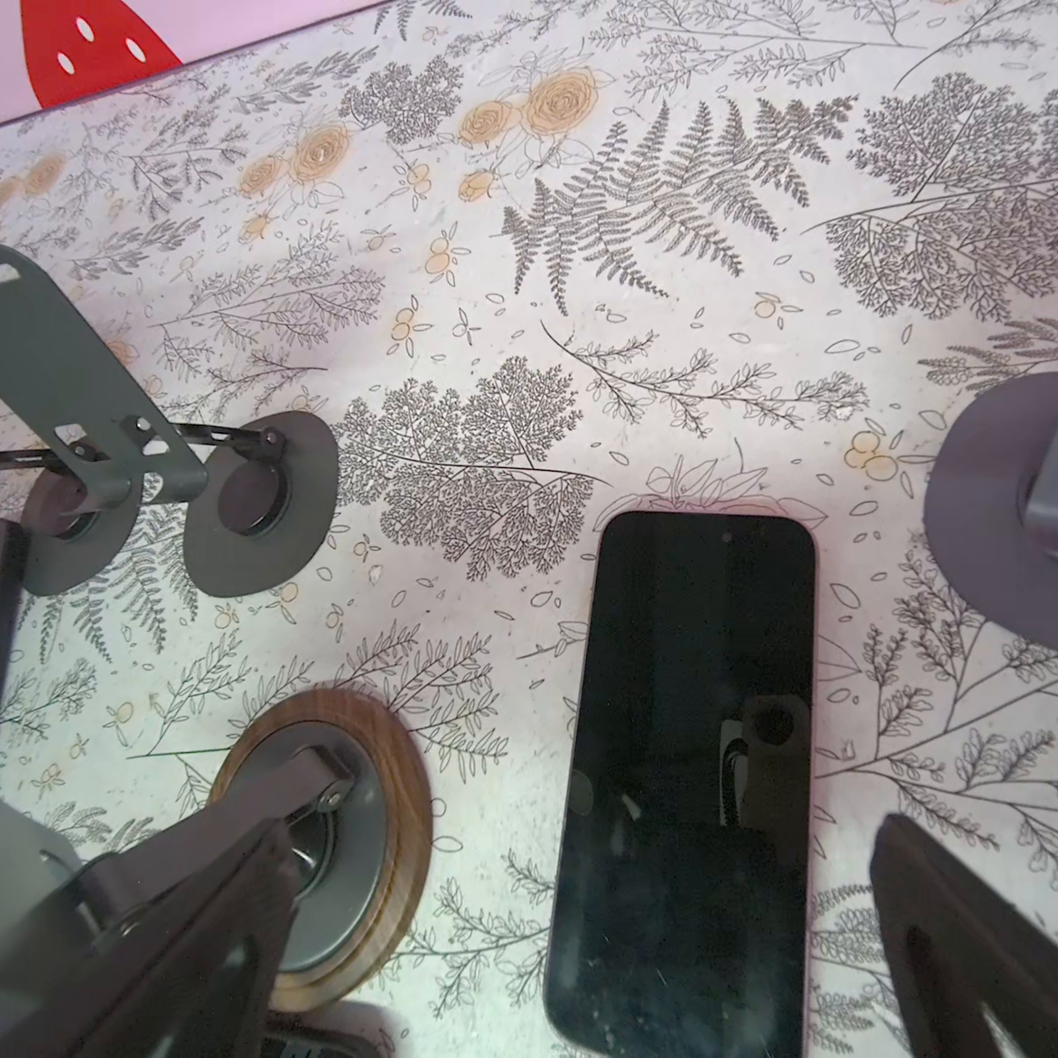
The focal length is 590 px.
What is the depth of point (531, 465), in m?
0.235
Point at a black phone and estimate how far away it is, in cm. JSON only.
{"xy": [683, 865], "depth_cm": 17.2}
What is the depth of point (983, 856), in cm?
15.6
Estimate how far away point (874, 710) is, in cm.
17.4
